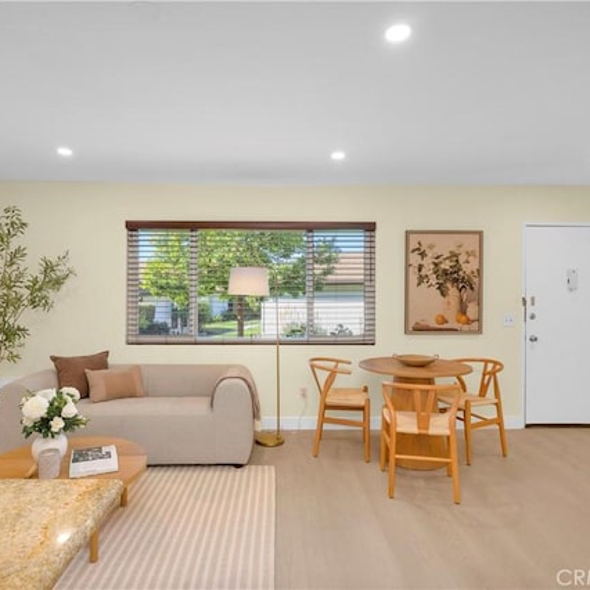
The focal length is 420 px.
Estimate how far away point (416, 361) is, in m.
3.43
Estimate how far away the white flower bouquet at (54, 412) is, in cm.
241.4
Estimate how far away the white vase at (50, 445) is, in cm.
242.6
